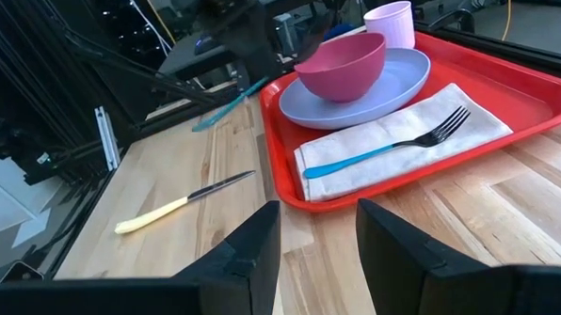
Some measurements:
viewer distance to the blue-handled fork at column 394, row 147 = 36.6 centimetres.
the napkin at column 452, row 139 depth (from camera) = 33.9 centimetres.
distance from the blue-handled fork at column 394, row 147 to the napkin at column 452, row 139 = 6.2 centimetres.
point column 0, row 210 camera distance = 273.4 centimetres.
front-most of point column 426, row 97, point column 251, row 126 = Point column 426, row 97.
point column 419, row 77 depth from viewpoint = 45.5 centimetres.
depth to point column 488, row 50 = 48.5 centimetres.
